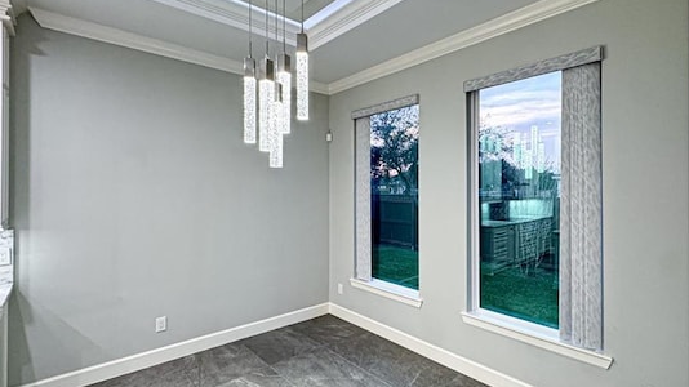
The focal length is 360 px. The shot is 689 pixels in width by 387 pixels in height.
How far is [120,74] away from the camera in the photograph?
305 cm

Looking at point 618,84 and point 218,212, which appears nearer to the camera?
point 618,84

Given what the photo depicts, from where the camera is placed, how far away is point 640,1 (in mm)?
1934

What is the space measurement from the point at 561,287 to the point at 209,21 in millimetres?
3149

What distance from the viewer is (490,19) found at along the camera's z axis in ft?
8.39

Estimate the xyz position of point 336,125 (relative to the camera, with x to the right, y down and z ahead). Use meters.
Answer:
(-0.09, -0.80, 4.28)

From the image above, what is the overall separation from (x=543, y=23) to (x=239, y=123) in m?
2.77

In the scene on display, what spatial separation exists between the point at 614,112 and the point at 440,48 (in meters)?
1.46

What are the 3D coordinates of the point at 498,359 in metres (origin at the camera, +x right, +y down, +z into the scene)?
(1.17, 1.25, 2.67)

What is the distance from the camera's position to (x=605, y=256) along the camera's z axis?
2122mm

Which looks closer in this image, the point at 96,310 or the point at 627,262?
the point at 627,262

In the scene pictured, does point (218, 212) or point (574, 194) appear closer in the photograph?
point (574, 194)

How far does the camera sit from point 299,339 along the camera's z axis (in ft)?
12.0

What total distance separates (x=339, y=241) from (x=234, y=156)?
1530mm

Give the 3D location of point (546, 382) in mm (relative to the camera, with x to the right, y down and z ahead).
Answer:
(1380, 1287, 2396)

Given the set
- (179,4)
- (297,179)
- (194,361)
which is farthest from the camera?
(297,179)

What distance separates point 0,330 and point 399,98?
3310 mm

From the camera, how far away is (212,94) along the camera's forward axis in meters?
3.52

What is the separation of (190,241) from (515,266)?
9.18ft

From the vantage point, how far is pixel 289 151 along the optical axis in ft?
13.3

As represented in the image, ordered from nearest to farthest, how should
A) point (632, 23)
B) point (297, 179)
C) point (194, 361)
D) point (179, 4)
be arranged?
1. point (632, 23)
2. point (179, 4)
3. point (194, 361)
4. point (297, 179)

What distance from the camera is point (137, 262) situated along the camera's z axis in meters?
3.17

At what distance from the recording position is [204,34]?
299 cm
